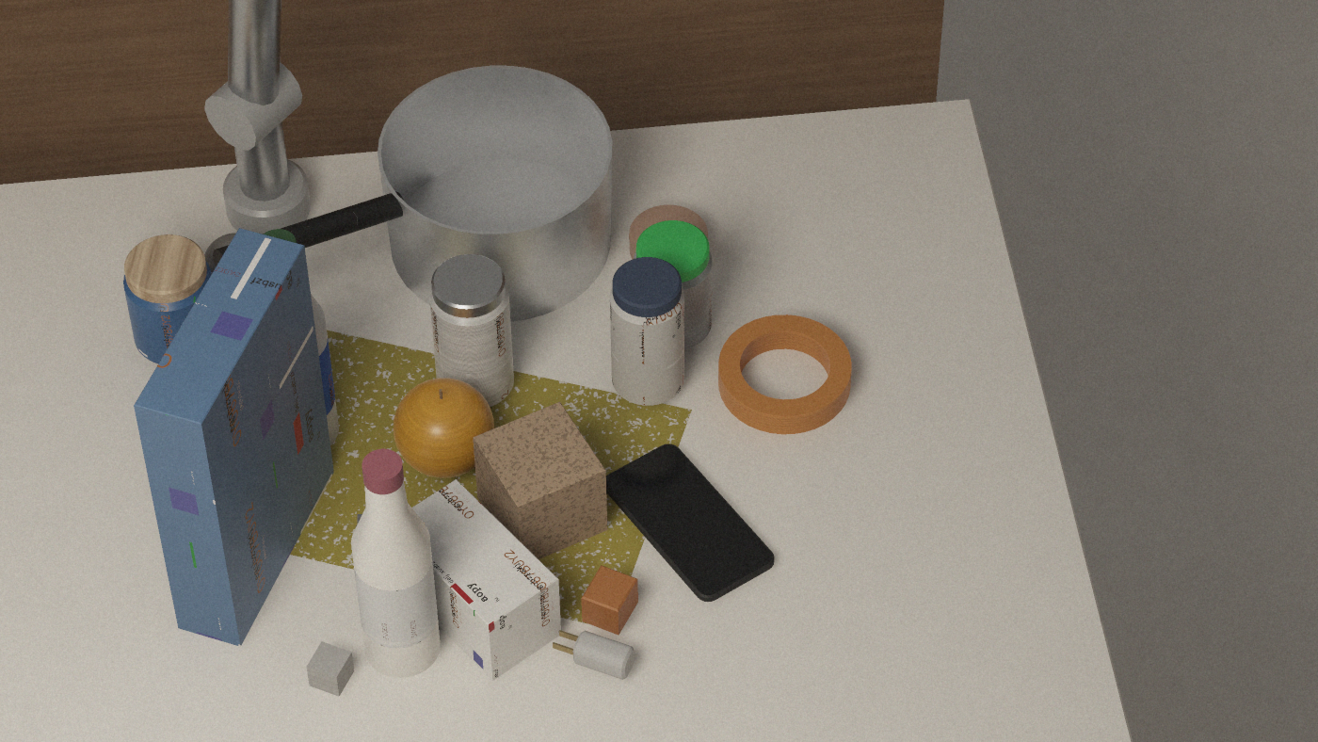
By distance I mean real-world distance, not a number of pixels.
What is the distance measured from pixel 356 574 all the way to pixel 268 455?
0.399 ft

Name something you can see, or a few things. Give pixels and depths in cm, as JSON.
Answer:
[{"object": "block", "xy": [329, 669], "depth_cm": 255.7}, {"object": "phone", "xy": [688, 523], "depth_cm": 267.0}]

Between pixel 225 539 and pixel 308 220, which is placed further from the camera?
pixel 308 220

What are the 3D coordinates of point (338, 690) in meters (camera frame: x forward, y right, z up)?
(2.566, -0.250, -0.250)

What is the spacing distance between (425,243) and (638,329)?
0.215m

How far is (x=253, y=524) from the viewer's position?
2556mm

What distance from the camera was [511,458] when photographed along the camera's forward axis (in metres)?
2.623

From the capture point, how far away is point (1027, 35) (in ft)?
14.275

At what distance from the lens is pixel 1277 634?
12.208 feet

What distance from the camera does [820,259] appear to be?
286.7 centimetres

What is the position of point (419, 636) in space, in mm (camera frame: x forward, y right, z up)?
(2550, -186, -206)

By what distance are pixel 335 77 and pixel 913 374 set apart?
2.262ft

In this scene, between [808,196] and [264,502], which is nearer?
[264,502]

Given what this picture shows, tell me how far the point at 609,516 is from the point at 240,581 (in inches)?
12.39

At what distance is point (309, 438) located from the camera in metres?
2.632

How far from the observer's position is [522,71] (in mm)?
2859

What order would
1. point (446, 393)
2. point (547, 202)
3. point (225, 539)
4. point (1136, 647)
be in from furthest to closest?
1. point (1136, 647)
2. point (547, 202)
3. point (446, 393)
4. point (225, 539)

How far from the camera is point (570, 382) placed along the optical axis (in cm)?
277.8
